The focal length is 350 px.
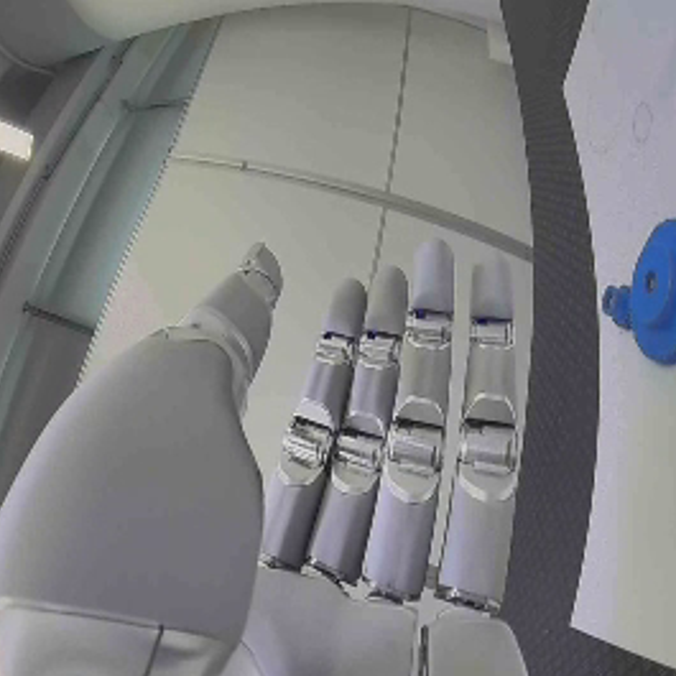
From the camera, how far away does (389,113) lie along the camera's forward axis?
3.970 ft

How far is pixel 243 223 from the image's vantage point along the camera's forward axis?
112.6 cm

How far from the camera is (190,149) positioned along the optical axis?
3.970 feet

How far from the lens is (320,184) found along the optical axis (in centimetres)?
115.0

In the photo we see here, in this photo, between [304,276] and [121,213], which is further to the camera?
[121,213]

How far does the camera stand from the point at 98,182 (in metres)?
1.531

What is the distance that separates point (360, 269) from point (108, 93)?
1.760m

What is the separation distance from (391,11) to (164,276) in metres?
1.344

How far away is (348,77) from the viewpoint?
1.256 metres

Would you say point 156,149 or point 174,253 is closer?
point 174,253

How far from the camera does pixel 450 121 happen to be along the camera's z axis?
1.195 metres

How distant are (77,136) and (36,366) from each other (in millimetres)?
1042

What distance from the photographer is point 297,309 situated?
3.469ft

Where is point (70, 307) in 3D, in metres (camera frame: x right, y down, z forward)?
(-1.265, -0.142, 1.329)

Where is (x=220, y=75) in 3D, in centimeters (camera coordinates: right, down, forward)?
(-44.9, -92.6, 130.0)

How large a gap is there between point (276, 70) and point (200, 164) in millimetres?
467

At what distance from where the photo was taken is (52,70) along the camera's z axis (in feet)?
4.467

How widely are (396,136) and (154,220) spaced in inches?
35.87

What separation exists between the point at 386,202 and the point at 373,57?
0.568 metres

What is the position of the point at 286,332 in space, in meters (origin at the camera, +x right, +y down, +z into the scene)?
(-0.152, -0.013, 1.041)
